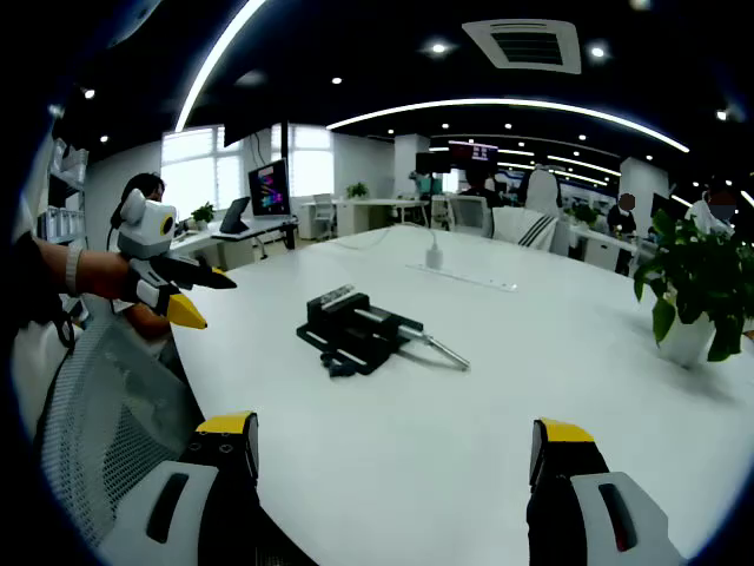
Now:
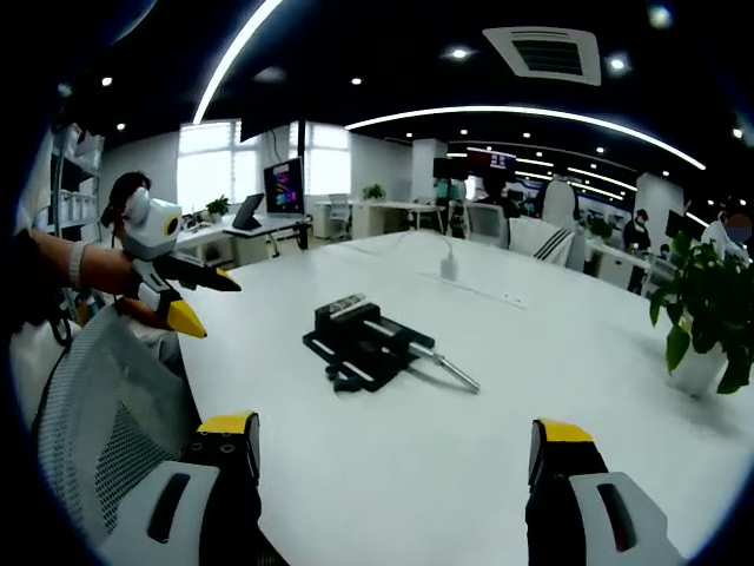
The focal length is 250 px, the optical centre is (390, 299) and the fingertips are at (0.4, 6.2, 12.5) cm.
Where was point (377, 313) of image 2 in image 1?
[366, 301]
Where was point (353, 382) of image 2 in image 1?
[347, 367]
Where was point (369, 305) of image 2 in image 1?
[358, 295]
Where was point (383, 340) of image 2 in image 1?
[374, 326]
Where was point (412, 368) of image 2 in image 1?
[403, 351]
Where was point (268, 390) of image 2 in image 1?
[264, 382]
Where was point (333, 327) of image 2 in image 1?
[325, 317]
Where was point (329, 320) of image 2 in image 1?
[320, 310]
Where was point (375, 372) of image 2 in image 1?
[367, 356]
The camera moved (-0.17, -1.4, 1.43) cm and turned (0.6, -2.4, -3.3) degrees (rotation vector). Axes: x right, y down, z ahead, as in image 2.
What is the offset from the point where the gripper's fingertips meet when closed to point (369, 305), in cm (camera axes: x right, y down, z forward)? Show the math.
Same point in image 1: (358, 295)
Lens distortion: small
With the camera's turn undone = (358, 295) rotated by (-0.6, 2.4, 3.3) degrees = (369, 296)
Parallax in y = 296 − 305 = -9 px, too small to triangulate
Depth by eye ≈ 37.7 cm
Right of the camera = (x − centre x) × depth / focal length = (369 − 390) × 37.7 / 250 = -3.2 cm
Down from the camera = (y − centre y) × depth / focal length = (305 − 299) × 37.7 / 250 = 0.9 cm
Offset = (right, down, depth) − fingertips = (-3.2, 0.9, 37.7) − (0.4, 6.2, 12.5) = (-3.6, -5.3, 25.2) cm
If I closed now, would that point be between the fingertips? no
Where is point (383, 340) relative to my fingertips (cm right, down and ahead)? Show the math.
Same point in image 1: (374, 326)
Lens distortion: small
With the camera's turn undone = (374, 326) rotated by (-0.6, 2.4, 3.3) degrees = (383, 328)
Parallax in y = 328 − 340 = -12 px
Pixels from centre = 328 − 299 = 29 px
Depth = (focal length × move down − pixels from centre × move ahead) / parallax = (250 × (-1.4) − 29 × 1.43) / (-12) = (-350 − 41.47) / (-12) = -391.47 / (-12) = 32.6 cm
Right of the camera = (x − centre x) × depth / focal length = (383 − 390) × 32.6 / 250 = -0.9 cm
Down from the camera = (y − centre y) × depth / focal length = (340 − 299) × 32.6 / 250 = 5.3 cm
Offset = (right, down, depth) − fingertips = (-0.9, 5.3, 32.6) − (0.4, 6.2, 12.5) = (-1.3, -0.9, 20.1) cm
If I closed now, would that point be between the fingertips? no
